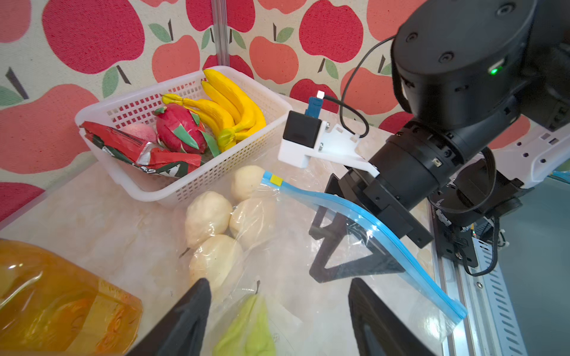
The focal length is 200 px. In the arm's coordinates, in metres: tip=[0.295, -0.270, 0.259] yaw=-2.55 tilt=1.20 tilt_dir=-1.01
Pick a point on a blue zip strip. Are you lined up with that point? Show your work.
Blue zip strip: pixel (357, 215)
Going straight down, the gripper lands at: (264, 338)
Error right in the picture: about 0.059 m
Error up in the picture: about 0.052 m
Picture right, in the arm's axes = (cos(yaw), sin(yaw)) = (cos(-2.55), sin(-2.55)) = (-0.830, -0.558)
Picture up, in the arm's axes = (-sin(yaw), cos(yaw)) = (0.558, -0.830)
Move = error right * picture right + error up * picture up = 0.059 * (-0.830, -0.558) + 0.052 * (0.558, -0.830) = (-0.020, -0.076) m
Goal = tip + move = (0.295, -0.270) + (-0.020, -0.076) = (0.275, -0.346) m
Distance to move = sqrt((-0.020)^2 + (-0.076)^2) = 0.079 m
Lined up (within 0.02 m)? 0.079 >= 0.02, so no
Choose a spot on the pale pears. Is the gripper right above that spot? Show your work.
Pale pears: pixel (253, 219)
Going straight down, the gripper lands at: (264, 338)
Error right in the picture: about -0.029 m
Error up in the picture: about 0.140 m
Picture right, in the arm's axes = (cos(yaw), sin(yaw)) = (cos(-2.55), sin(-2.55)) = (-0.830, -0.558)
Picture up, in the arm's axes = (-sin(yaw), cos(yaw)) = (0.558, -0.830)
Move = error right * picture right + error up * picture up = -0.029 * (-0.830, -0.558) + 0.140 * (0.558, -0.830) = (0.102, -0.100) m
Goal = tip + move = (0.295, -0.270) + (0.102, -0.100) = (0.397, -0.370) m
Distance to move = sqrt(0.102^2 + (-0.100)^2) = 0.143 m
Lined up (within 0.02 m)? 0.143 >= 0.02, so no
